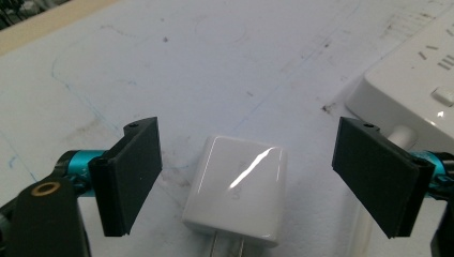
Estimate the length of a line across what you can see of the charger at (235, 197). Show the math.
Physical size: about 4.6 cm
Endpoints: (190, 191), (283, 205)
Size in the image = sqrt((283 - 190)^2 + (205 - 191)^2) = 94 px
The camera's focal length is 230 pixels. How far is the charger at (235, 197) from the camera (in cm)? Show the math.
Distance from the camera = focal length * physical size / size in the image = 230 * 4.6 / 94 = 11.3 cm
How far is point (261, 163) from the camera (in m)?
0.122
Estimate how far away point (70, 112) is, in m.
0.173
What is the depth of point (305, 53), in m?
0.208
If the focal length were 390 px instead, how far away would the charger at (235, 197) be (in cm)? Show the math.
Distance from the camera = focal length * physical size / size in the image = 390 * 4.6 / 94 = 19.1 cm
